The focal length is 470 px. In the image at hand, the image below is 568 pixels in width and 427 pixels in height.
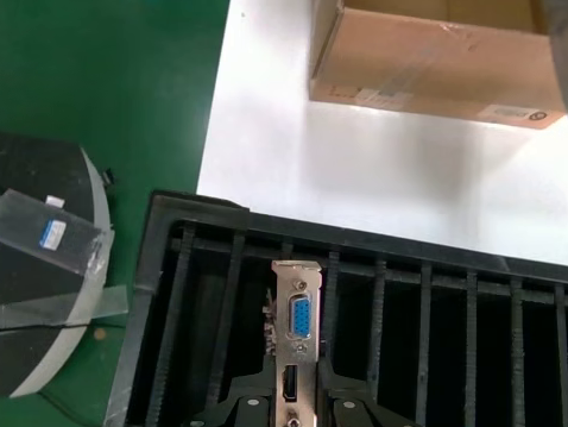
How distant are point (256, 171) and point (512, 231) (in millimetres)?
305

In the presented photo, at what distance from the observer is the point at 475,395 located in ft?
1.322

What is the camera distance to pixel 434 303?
41.3 centimetres

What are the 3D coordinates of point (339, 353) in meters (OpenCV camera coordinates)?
(0.048, 0.122, 0.410)

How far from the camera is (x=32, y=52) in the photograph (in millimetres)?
1269

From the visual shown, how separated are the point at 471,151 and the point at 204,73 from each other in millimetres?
945

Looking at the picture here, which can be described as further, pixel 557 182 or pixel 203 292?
pixel 557 182

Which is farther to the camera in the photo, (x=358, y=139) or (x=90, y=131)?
(x=90, y=131)

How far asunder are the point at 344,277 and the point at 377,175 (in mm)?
189

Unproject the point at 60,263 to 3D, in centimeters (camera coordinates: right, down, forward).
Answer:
(-43.9, 9.8, 90.1)

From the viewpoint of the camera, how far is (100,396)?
1.071 m

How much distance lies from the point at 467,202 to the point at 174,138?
898 millimetres

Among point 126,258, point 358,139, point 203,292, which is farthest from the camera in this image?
point 126,258

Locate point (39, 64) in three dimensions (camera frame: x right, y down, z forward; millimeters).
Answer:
(-683, -416, 1263)

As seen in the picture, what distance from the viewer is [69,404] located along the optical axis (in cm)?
105.6

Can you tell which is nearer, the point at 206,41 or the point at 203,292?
the point at 203,292

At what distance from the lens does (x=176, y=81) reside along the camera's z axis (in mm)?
1307

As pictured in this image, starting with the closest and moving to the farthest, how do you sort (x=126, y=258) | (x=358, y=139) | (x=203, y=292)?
(x=203, y=292) → (x=358, y=139) → (x=126, y=258)

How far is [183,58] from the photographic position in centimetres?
133.0

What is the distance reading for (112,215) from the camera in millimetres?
1180

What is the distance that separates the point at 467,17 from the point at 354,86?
0.232 m

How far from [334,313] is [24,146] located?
33.26 inches

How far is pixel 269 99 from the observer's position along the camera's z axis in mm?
552
